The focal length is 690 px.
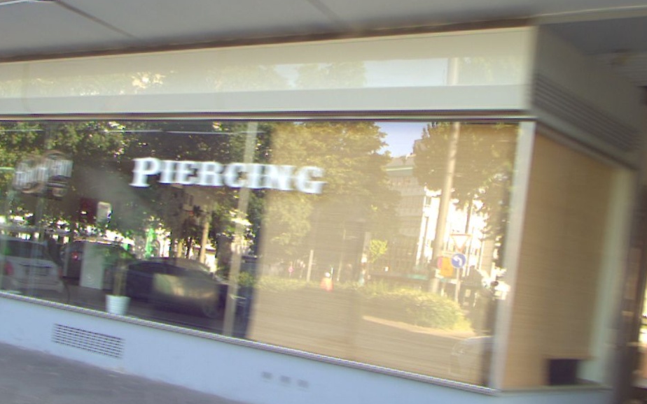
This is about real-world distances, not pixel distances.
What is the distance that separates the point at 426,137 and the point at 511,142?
759 mm

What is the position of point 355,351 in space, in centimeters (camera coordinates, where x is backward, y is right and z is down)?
(-627, 29, 132)

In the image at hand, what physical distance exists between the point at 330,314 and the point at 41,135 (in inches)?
434

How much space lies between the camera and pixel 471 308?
5.87 meters

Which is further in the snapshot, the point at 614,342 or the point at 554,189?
the point at 614,342

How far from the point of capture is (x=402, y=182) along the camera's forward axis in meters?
6.37

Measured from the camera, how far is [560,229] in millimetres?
6482

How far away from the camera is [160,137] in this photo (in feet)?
44.2

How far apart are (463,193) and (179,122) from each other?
3.22m

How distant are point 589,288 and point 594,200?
835mm

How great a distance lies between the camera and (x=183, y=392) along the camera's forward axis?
6846mm

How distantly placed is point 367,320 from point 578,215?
2240mm

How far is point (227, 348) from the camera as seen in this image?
6868 millimetres

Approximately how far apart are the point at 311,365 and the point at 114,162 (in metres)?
12.5

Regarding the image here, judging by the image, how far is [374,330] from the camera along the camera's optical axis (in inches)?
245

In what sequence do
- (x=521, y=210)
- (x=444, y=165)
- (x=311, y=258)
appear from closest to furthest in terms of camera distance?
(x=521, y=210)
(x=444, y=165)
(x=311, y=258)

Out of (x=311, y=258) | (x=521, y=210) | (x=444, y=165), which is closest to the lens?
(x=521, y=210)

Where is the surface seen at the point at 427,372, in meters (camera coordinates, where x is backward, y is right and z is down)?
(-5.95, 0.90, 1.43)

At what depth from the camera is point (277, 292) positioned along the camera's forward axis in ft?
22.5

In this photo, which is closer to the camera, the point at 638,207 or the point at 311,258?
the point at 311,258

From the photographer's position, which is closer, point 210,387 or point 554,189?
point 554,189

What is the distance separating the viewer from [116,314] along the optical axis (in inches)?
319

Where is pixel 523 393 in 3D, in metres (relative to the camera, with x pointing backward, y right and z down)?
(-5.84, 1.69, 1.57)
